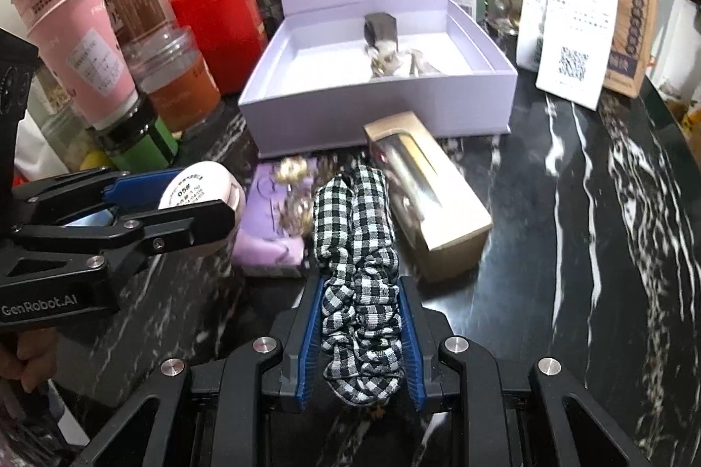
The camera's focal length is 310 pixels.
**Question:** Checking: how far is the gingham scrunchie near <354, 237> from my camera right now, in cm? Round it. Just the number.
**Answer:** 12

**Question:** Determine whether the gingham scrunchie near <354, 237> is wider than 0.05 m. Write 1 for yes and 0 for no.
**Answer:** 0

